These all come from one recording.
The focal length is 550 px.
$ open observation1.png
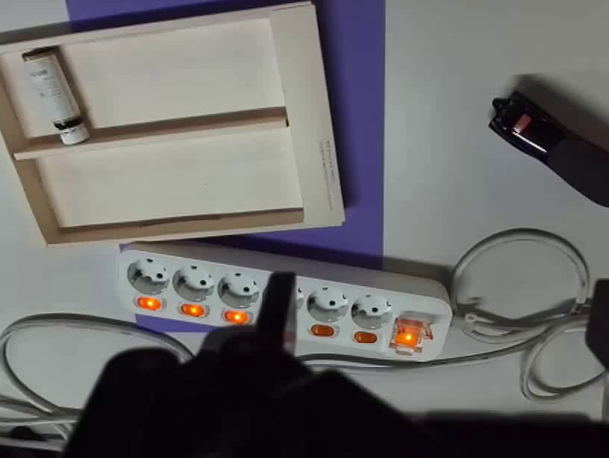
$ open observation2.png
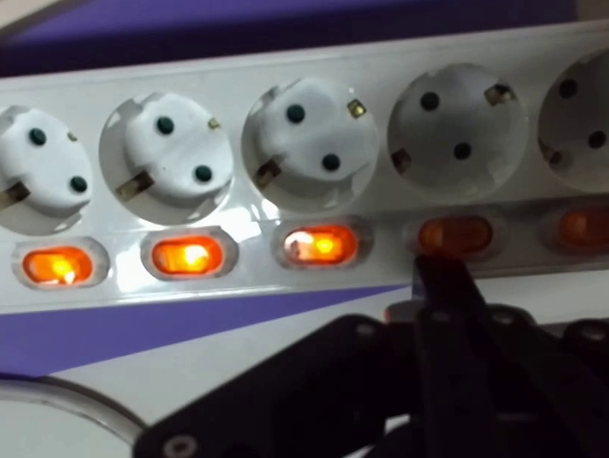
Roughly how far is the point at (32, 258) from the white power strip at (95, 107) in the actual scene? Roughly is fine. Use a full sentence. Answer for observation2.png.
In the real scene, the point at (32, 258) and the white power strip at (95, 107) are separated by 55 millimetres, point to point.
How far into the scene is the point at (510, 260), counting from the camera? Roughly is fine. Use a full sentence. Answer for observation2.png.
The distance between the camera and the point at (510, 260) comes out to 166 millimetres.
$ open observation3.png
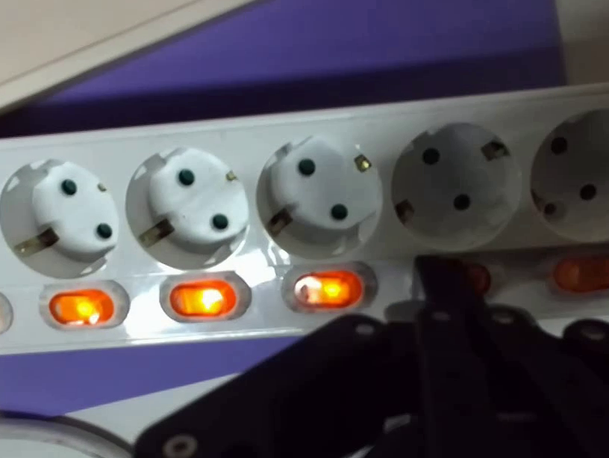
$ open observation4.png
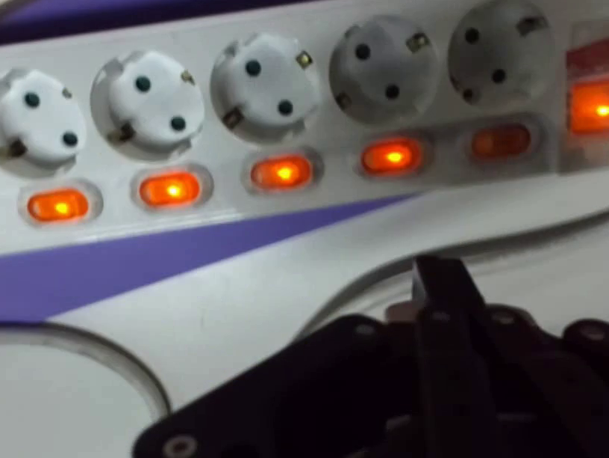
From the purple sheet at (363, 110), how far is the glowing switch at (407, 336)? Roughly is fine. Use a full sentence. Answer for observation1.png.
The vector from the purple sheet at (363, 110) to the glowing switch at (407, 336) has a length of 215 millimetres.
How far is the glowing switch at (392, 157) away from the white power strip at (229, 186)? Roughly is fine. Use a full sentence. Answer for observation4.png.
In the real scene, the glowing switch at (392, 157) and the white power strip at (229, 186) are separated by 63 millimetres, point to point.
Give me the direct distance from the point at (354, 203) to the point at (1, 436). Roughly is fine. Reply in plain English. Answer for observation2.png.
Straight-line distance, the point at (354, 203) to the point at (1, 436): 194 millimetres.
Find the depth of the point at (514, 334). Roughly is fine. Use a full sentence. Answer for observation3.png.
The point at (514, 334) sits 118 millimetres from the camera.
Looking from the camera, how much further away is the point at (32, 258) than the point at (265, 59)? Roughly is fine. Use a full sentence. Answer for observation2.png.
The camera's distance to the point at (32, 258) is greater than its distance to the point at (265, 59) by 29 millimetres.
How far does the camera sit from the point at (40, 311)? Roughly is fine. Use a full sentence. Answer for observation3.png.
The z-distance from the camera to the point at (40, 311) is 193 millimetres.
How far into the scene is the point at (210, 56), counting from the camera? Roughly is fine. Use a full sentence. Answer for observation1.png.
Measured from the camera, the point at (210, 56) is 452 millimetres away.
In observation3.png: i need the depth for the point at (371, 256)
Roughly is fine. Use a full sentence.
Measured from the camera, the point at (371, 256) is 175 millimetres away.
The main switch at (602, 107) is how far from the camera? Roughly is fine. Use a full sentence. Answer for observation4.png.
The main switch at (602, 107) lies at roughly 198 millimetres from the camera.
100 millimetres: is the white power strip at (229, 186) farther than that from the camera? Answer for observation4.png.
Yes.
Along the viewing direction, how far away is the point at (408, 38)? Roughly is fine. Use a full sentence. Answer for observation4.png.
From the look of it, the point at (408, 38) is 200 millimetres from the camera.
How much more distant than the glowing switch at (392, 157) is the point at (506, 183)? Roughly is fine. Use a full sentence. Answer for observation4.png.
Measured from the camera, the point at (506, 183) sits behind the glowing switch at (392, 157) by 41 millimetres.
